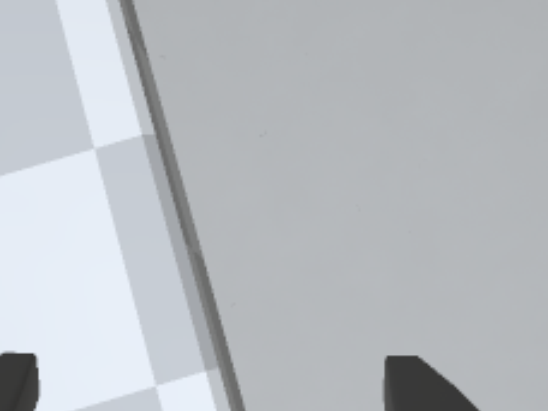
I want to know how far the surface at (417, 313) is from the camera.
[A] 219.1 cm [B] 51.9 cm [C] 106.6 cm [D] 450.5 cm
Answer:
C
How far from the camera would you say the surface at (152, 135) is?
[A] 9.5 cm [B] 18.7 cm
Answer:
B
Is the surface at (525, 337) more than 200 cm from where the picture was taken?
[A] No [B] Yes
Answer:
A
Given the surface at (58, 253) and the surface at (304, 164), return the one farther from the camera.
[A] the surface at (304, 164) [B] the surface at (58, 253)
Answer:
A
